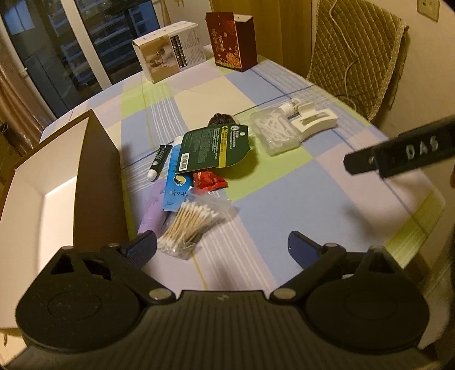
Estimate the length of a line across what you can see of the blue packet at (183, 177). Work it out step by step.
True size ≈ 3.6 cm
Edge pixels: (167, 175), (192, 179)
Apparent size = √((192 − 167)² + (179 − 175)²) = 25 px
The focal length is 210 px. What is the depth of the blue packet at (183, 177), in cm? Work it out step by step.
Depth = focal length × true size ÷ apparent size = 210 × 3.6 ÷ 25 = 30.2 cm
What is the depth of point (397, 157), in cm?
8.6
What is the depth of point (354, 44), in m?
0.555
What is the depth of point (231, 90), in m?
0.429
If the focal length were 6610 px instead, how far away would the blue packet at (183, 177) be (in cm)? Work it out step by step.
Depth = focal length × true size ÷ apparent size = 6610 × 3.6 ÷ 25 = 951.8 cm
